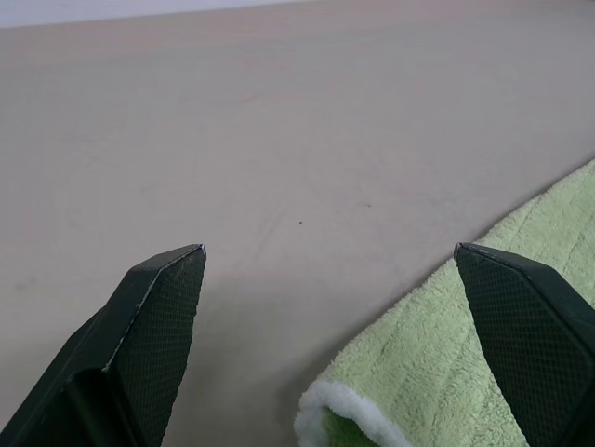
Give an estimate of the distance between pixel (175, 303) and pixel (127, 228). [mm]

~128mm

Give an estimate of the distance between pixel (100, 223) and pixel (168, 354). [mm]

~144mm

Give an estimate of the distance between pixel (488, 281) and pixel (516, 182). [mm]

~166mm

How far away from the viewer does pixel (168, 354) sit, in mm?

~77mm

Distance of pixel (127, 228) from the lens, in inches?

~7.6in

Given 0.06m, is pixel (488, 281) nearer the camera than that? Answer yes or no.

No

